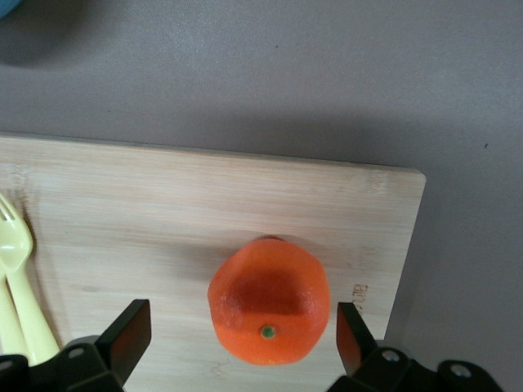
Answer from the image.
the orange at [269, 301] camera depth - 172 mm
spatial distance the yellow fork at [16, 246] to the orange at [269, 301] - 177 mm
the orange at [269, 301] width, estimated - 70 mm
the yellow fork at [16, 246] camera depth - 213 mm
